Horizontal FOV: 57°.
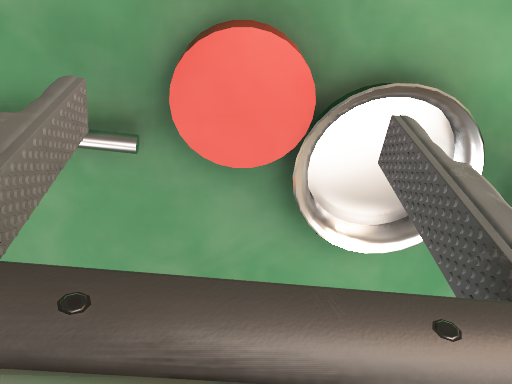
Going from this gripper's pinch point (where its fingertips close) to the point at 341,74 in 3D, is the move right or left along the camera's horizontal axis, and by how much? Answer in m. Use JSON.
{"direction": "right", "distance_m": 0.050}

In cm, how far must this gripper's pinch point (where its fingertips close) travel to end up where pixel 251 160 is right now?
3.9

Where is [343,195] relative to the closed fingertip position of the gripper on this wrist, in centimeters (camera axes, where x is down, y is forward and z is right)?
(3.2, 6.6, 5.7)

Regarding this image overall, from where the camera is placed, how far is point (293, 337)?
0.071 metres

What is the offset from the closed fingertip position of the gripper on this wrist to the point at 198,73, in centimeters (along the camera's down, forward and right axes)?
(-2.5, 1.3, -2.0)

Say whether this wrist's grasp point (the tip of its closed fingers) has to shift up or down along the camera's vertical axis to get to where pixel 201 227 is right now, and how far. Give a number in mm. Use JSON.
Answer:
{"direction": "down", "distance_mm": 51}

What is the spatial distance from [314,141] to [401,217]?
0.082 meters

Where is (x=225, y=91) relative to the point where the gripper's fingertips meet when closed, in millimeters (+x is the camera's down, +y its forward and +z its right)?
(-17, 18, -8)

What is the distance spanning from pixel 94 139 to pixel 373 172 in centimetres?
14.9

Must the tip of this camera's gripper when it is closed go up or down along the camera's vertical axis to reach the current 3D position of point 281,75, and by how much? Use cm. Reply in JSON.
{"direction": "up", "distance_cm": 2.4}

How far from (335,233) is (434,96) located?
0.294ft

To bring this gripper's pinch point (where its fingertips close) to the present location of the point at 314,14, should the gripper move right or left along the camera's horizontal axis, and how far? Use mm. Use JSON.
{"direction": "right", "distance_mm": 34}

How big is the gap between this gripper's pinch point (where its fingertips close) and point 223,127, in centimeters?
2.8

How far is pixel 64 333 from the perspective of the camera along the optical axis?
66mm

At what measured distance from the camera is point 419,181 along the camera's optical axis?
0.566 feet

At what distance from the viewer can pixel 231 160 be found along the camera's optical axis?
242 millimetres

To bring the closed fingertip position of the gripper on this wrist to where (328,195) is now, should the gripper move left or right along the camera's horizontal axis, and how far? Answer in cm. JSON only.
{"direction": "right", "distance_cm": 4.8}

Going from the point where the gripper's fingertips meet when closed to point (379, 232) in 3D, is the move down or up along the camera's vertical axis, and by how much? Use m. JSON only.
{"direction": "down", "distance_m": 0.054}

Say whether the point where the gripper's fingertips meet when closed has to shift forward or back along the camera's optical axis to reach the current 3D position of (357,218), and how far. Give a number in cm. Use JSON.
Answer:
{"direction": "forward", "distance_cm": 7.5}

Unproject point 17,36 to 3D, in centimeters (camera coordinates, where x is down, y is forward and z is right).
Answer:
(-7.4, 22.5, -11.3)
